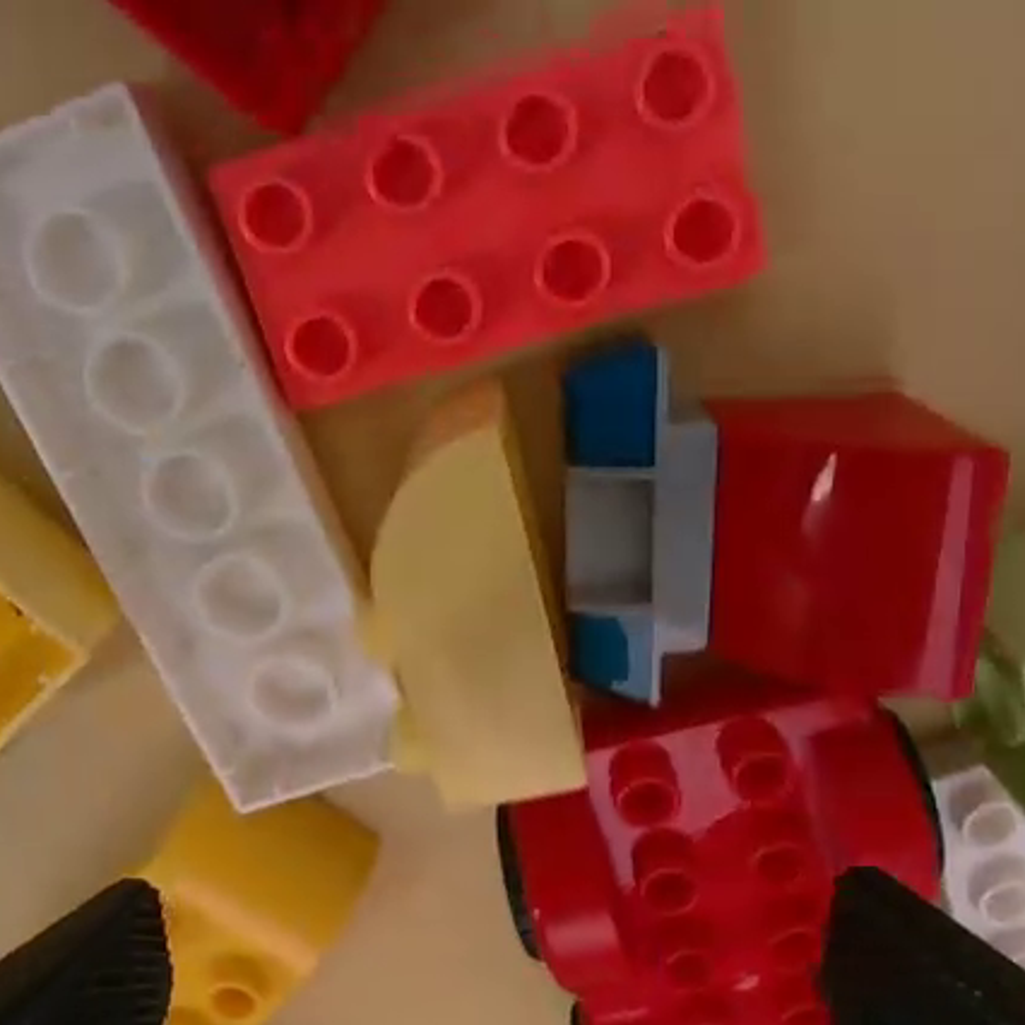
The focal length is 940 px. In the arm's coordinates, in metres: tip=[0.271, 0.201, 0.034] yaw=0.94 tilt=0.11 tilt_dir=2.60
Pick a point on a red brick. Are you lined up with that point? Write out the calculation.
Red brick: pixel (487, 215)
Where the gripper would land: (501, 758)
Gap right in the picture ≈ -0.002 m
Gap up in the picture ≈ 0.068 m
Picture right, in the arm's axes = (cos(yaw), sin(yaw)) = (cos(0.94), sin(0.94)) = (0.590, 0.808)
Picture up, in the arm's axes = (-sin(yaw), cos(yaw)) = (-0.808, 0.590)
Move = gap right × picture right + gap up × picture up = -0.002 × (0.590, 0.808) + 0.068 × (-0.808, 0.590) = (-0.056, 0.039) m
Target = tip + move = (0.271, 0.201) + (-0.056, 0.039) = (0.215, 0.240) m
Length of the move = √((-0.056)² + 0.039²) = 0.068 m
Lined up (within 0.02 m)? 0.068 ≥ 0.02, so no
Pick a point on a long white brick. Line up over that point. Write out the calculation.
Long white brick: pixel (150, 434)
Where the gripper would land: (501, 758)
Gap right in the picture ≈ -0.048 m
Gap up in the picture ≈ 0.040 m
Picture right, in the arm's axes = (cos(yaw), sin(yaw)) = (cos(0.94), sin(0.94)) = (0.590, 0.808)
Picture up, in the arm's axes = (-sin(yaw), cos(yaw)) = (-0.808, 0.590)
Move = gap right × picture right + gap up × picture up = -0.048 × (0.590, 0.808) + 0.040 × (-0.808, 0.590) = (-0.061, -0.015) m
Target = tip + move = (0.271, 0.201) + (-0.061, -0.015) = (0.210, 0.186) m
Length of the move = √((-0.061)² + (-0.015)²) = 0.063 m
Lined up to begin with (within 0.02 m)? 0.063 ≥ 0.02, so no
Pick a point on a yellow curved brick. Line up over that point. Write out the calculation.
Yellow curved brick: pixel (475, 605)
Where the gripper would land: (501, 758)
Gap right in the picture ≈ -0.004 m
Gap up in the picture ≈ 0.022 m
Picture right, in the arm's axes = (cos(yaw), sin(yaw)) = (cos(0.94), sin(0.94)) = (0.590, 0.808)
Picture up, in the arm's axes = (-sin(yaw), cos(yaw)) = (-0.808, 0.590)
Move = gap right × picture right + gap up × picture up = -0.004 × (0.590, 0.808) + 0.022 × (-0.808, 0.590) = (-0.020, 0.010) m
Target = tip + move = (0.271, 0.201) + (-0.020, 0.010) = (0.251, 0.211) m
Length of the move = √((-0.020)² + 0.010²) = 0.022 m
Lined up to begin with (within 0.02 m)? 0.022 ≥ 0.02, so no
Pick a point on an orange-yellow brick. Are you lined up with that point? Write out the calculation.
Orange-yellow brick: pixel (253, 915)
Where the gripper would land: (501, 758)
Gap right in the picture ≈ -0.041 m
Gap up in the picture ≈ -0.039 m
Picture right, in the arm's axes = (cos(yaw), sin(yaw)) = (cos(0.94), sin(0.94)) = (0.590, 0.808)
Picture up, in the arm's axes = (-sin(yaw), cos(yaw)) = (-0.808, 0.590)
Move = gap right × picture right + gap up × picture up = -0.041 × (0.590, 0.808) + (-0.039) × (-0.808, 0.590) = (0.007, -0.056) m
Target = tip + move = (0.271, 0.201) + (0.007, -0.056) = (0.278, 0.145) m
Length of the move = √(0.007² + (-0.056)²) = 0.056 m
Lined up (within 0.02 m)? 0.056 ≥ 0.02, so no
